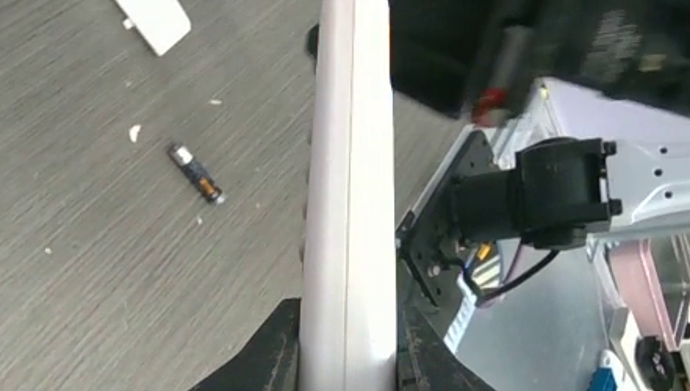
> Give me the range from the camera to pixel column 201, row 174. Roughly is fine.
402 millimeters
> Give me the range from the camera to the white plastic remote near column 351, row 132. Roughly is fine.
134 millimeters
> Give me the range from the camera to pixel column 601, row 383. Roughly is fine.
835 millimeters
> Give me the range from the camera to pixel column 513, row 383. Roughly is fine.
680 millimeters
> Give me the range from the camera to pixel column 553, row 63. Roughly is fine.
281 millimeters
> Give me the range from the camera to pixel column 302, row 28. Roughly is fine.
507 millimeters
